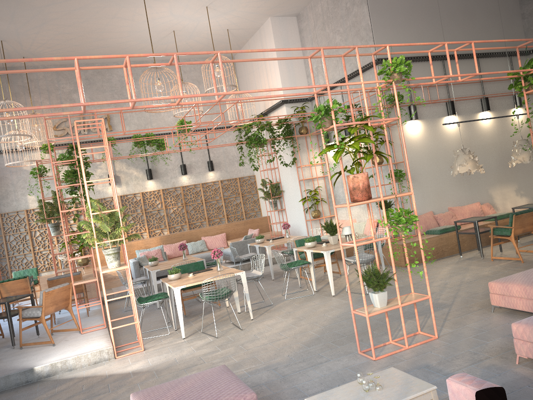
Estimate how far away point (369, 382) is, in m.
3.431
